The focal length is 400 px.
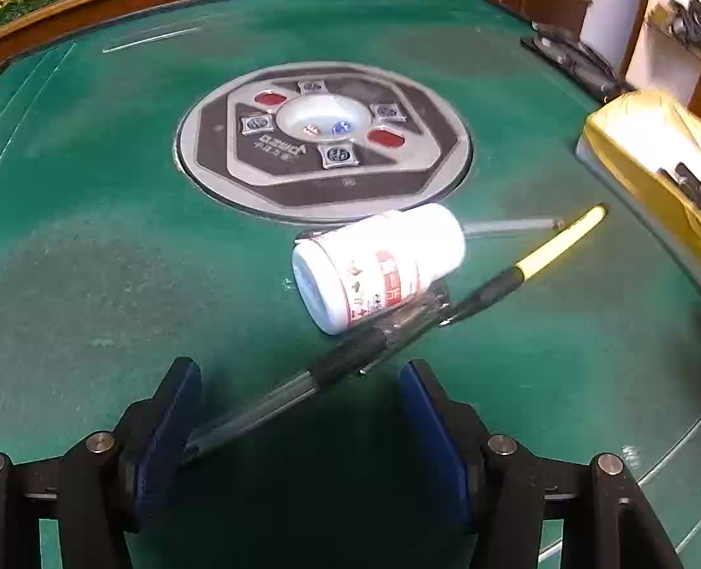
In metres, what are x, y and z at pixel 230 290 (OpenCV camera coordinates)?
(-0.050, 0.003, 0.160)

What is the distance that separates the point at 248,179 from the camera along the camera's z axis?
0.20 m

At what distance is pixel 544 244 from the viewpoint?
0.19m

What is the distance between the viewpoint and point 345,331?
15.1 cm

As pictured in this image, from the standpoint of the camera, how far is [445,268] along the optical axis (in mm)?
147

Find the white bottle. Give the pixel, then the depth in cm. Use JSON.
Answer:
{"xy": [377, 269], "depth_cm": 13.2}

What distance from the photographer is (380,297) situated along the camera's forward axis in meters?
0.14

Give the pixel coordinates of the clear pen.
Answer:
[306,384]

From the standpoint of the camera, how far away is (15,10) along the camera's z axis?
633mm

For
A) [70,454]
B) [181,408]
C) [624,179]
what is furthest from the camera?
[624,179]

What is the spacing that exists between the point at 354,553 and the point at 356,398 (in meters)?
0.06

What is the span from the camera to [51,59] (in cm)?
33.9

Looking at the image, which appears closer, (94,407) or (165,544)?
(165,544)

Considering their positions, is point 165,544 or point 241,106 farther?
point 241,106

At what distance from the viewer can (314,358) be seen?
0.476 feet

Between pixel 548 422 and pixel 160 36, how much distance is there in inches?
19.66

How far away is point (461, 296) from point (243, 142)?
155 mm

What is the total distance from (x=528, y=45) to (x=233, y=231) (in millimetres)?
431

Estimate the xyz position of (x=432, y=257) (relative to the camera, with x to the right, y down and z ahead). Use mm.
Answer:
(30, -10, 142)
